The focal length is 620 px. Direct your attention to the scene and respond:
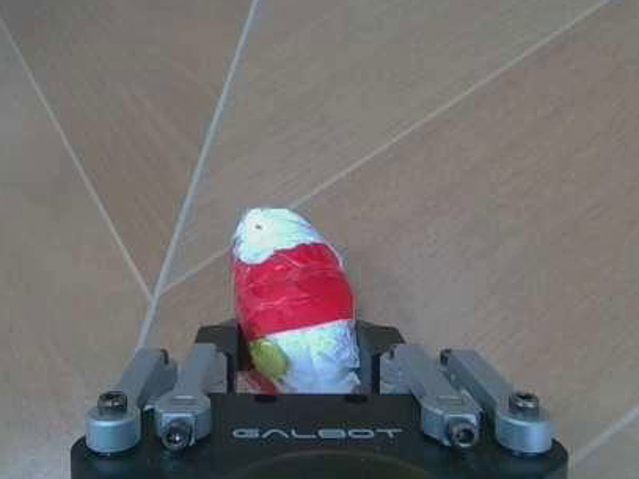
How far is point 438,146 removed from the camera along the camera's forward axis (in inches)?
10.38

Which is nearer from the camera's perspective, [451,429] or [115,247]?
[451,429]

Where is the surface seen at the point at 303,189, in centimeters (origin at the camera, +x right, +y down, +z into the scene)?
(-0.7, -2.2, 26.5)

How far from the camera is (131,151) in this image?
0.940 feet

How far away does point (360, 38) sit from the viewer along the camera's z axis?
297 millimetres

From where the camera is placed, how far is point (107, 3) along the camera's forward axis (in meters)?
0.337

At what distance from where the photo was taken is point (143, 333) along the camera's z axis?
9.63 inches

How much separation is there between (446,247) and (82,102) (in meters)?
0.197

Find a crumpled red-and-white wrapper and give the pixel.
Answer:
(289, 305)

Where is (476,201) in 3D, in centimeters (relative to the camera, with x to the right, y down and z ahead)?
(6.2, -1.5, 25.0)

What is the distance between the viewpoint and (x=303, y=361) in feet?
0.606

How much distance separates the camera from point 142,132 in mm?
291

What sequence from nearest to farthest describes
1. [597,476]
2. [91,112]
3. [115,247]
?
[597,476]
[115,247]
[91,112]

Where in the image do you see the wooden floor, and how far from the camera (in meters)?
[525, 54], 0.278 meters

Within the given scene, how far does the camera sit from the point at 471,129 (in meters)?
0.265

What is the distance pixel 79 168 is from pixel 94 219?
3.2 cm

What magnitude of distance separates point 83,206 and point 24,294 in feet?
0.155

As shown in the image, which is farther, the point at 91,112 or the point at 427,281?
the point at 91,112

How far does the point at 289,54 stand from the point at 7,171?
0.153m
